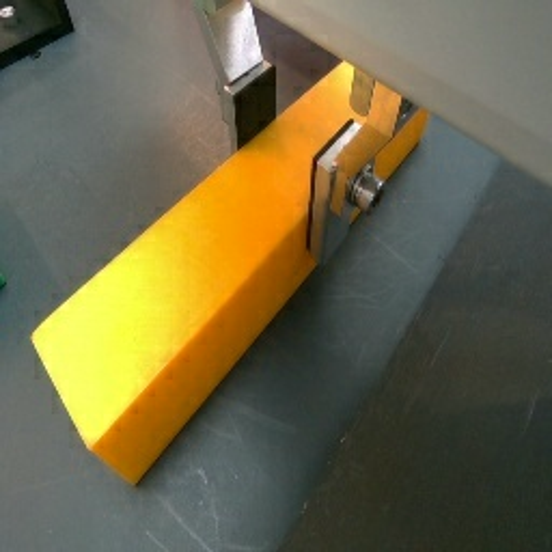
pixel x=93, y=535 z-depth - 11.1 cm
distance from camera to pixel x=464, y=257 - 14.4 cm
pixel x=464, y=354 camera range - 11.0 cm
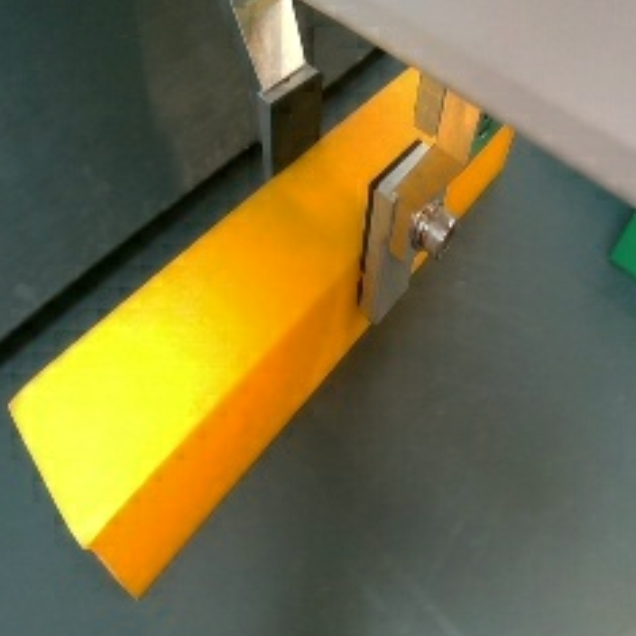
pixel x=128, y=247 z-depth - 17.5 cm
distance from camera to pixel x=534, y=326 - 15.9 cm
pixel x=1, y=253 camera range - 14.2 cm
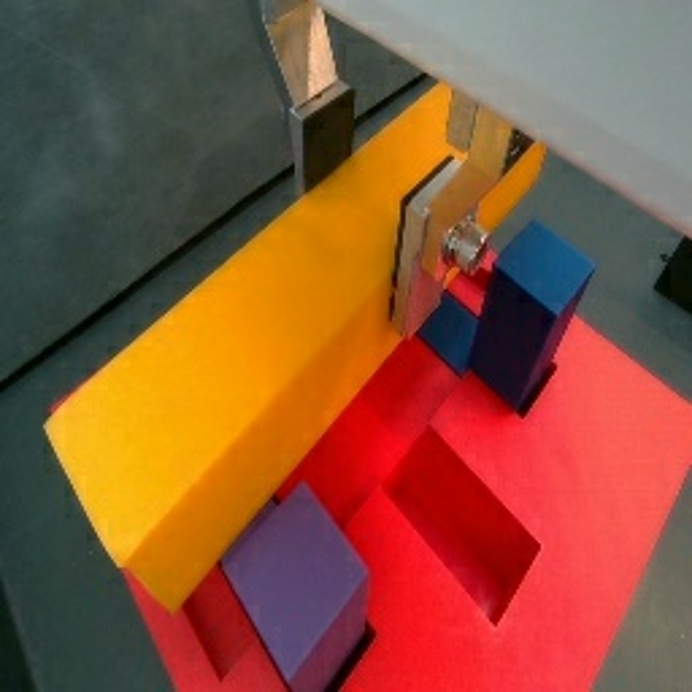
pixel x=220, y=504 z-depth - 10.4 cm
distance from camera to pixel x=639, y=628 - 20.7 cm
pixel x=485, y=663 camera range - 15.4 cm
